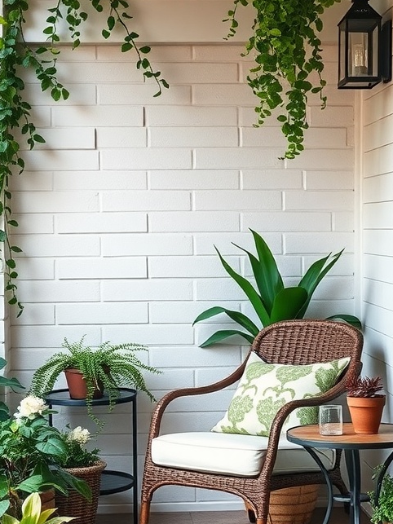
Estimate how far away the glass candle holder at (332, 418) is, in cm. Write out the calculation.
Edges: (330, 404), (330, 436)
True size ≈ 11.1 cm
Size in the image = 436 - 404 = 32 px
Focal length ≈ 940 px
Depth = focal length * true size / size in the image = 940 * 11.1 / 32 = 326.1 cm
